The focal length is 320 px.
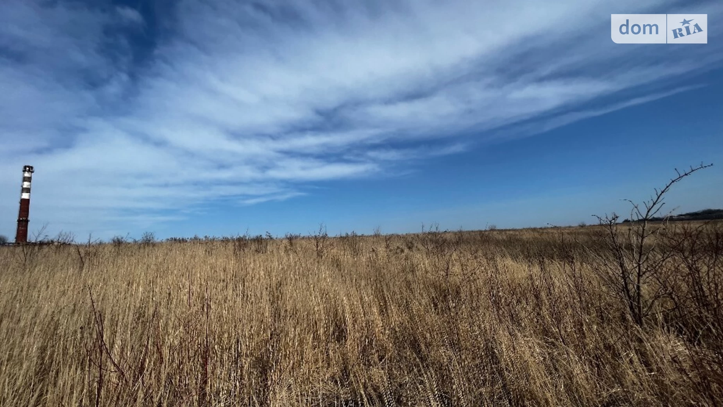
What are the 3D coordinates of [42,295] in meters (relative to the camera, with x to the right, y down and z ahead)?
(-4.70, 1.36, 4.78)

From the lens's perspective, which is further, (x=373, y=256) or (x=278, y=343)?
(x=373, y=256)

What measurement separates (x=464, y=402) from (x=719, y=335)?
2.41m

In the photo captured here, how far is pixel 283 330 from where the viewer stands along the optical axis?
156 inches

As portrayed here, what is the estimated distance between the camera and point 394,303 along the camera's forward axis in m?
5.27

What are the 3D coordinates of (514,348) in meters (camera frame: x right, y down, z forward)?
(1.47, 1.38, 3.10)

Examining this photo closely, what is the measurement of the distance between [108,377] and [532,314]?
456 centimetres

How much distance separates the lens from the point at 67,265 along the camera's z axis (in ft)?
24.9

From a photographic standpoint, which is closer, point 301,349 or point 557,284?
point 301,349

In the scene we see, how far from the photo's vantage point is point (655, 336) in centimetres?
329

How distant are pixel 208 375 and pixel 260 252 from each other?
8.66m

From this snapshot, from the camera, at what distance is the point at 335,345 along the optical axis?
3994 millimetres

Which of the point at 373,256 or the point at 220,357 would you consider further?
the point at 373,256

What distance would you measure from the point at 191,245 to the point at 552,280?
1285cm

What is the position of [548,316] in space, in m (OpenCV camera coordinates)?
(2.29, 1.39, 3.97)

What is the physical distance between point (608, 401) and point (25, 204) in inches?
840

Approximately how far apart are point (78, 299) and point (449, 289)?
5886 mm

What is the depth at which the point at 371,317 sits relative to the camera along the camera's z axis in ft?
14.7

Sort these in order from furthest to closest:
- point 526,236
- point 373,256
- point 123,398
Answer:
1. point 526,236
2. point 373,256
3. point 123,398

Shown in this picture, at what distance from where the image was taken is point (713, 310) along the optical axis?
2990mm

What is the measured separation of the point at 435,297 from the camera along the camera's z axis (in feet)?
18.8

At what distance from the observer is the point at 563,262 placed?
692cm

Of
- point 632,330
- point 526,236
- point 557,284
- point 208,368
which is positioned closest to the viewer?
point 208,368
